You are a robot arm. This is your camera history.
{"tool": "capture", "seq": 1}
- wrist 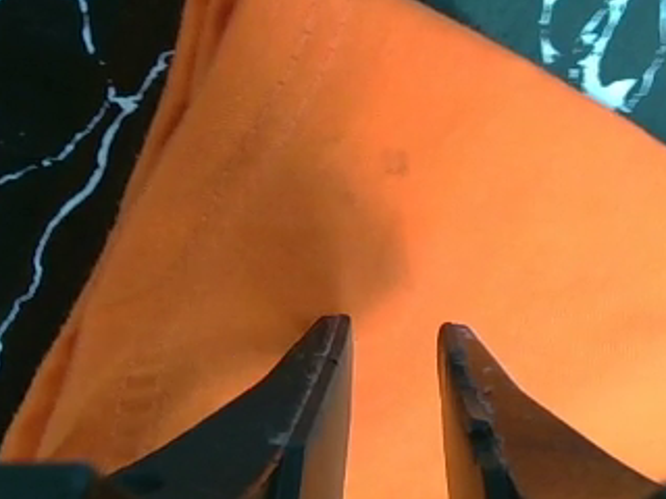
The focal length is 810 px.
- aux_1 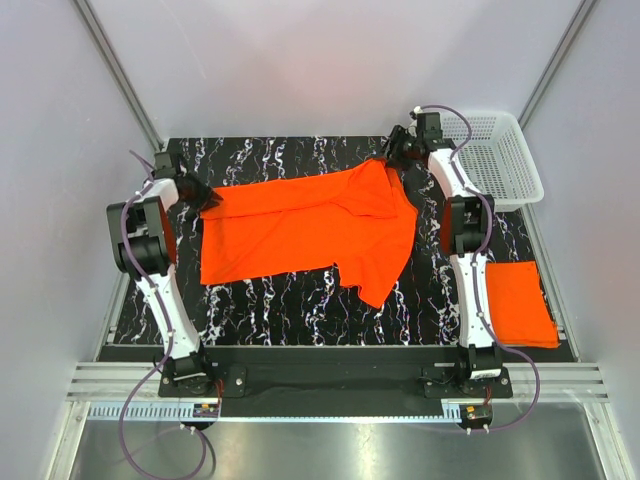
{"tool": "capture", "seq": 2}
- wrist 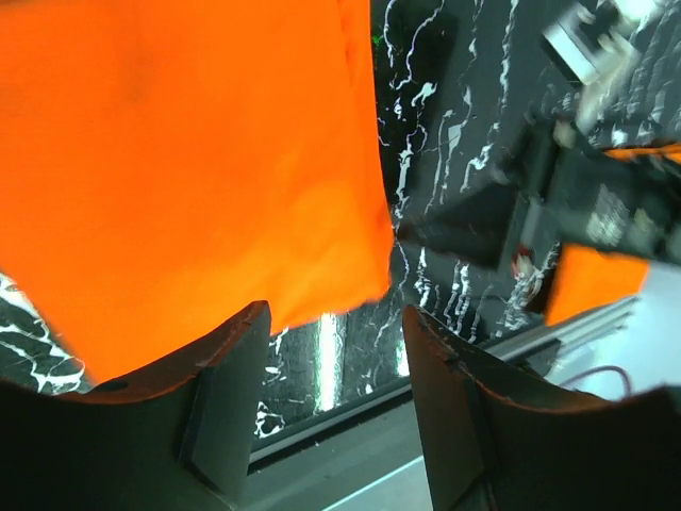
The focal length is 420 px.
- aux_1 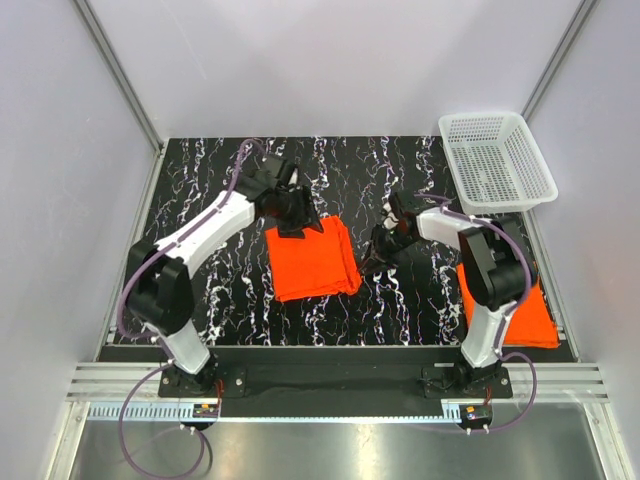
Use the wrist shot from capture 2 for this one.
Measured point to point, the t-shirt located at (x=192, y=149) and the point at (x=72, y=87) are 2.3 inches apart.
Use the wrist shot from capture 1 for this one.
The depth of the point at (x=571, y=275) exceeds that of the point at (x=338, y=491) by 2.1 inches.
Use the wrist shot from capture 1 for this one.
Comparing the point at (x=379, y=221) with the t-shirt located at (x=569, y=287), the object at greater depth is the t-shirt located at (x=569, y=287).
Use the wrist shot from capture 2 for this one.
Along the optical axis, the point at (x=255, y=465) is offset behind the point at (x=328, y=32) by 6.1 inches.
